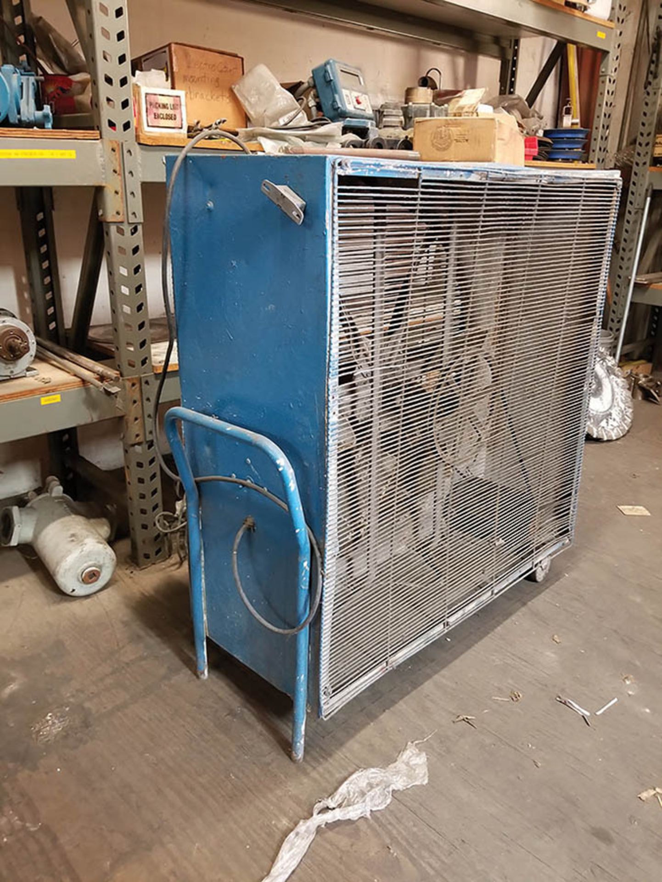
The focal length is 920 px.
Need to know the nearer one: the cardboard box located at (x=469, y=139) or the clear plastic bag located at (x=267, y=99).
cardboard box
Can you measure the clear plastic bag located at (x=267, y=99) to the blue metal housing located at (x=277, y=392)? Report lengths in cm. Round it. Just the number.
122
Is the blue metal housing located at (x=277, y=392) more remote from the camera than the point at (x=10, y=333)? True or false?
False.
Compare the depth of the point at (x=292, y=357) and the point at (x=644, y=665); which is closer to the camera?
point at (x=292, y=357)
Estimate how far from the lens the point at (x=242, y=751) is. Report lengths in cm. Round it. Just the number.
214
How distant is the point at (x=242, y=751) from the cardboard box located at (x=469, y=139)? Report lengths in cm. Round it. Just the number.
154
